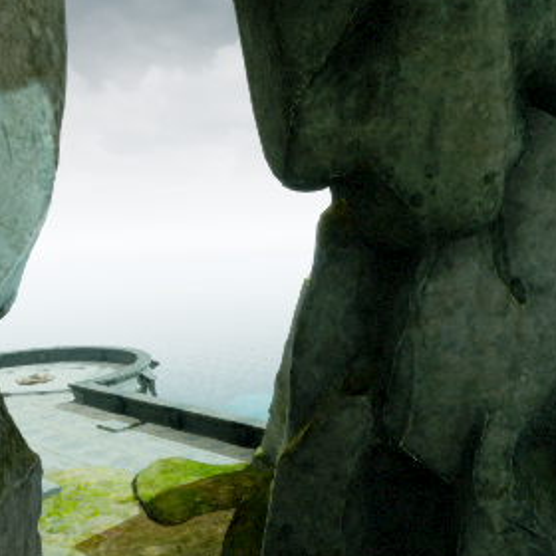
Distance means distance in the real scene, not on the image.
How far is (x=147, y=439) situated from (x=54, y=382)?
12.3 metres

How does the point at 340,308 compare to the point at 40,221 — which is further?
the point at 340,308

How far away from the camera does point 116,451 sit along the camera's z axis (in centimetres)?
2121

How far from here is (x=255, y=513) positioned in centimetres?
1089

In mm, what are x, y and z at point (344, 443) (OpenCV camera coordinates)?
(972, 2442, 8917)

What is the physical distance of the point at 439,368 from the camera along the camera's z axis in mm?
8506

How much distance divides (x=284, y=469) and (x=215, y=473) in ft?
25.4

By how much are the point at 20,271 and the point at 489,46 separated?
6.10 metres

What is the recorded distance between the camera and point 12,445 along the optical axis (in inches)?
211

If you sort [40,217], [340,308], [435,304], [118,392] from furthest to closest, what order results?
[118,392], [340,308], [435,304], [40,217]

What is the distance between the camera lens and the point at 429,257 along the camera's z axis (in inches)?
335

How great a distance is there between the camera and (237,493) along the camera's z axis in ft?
49.8

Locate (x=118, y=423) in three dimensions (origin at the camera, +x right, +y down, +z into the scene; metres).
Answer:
(-6.23, 5.81, 24.19)

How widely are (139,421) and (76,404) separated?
5350 mm

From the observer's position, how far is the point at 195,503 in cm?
1466

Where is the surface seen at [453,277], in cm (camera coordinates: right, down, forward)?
(231, 6, 850)

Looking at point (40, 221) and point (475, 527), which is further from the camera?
point (475, 527)

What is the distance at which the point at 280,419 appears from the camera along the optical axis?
1628cm

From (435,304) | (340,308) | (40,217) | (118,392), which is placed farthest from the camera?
(118,392)

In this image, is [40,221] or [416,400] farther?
[416,400]

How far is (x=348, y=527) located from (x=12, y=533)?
5.35 metres

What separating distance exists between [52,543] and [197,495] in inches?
138

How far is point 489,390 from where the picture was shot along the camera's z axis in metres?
8.54
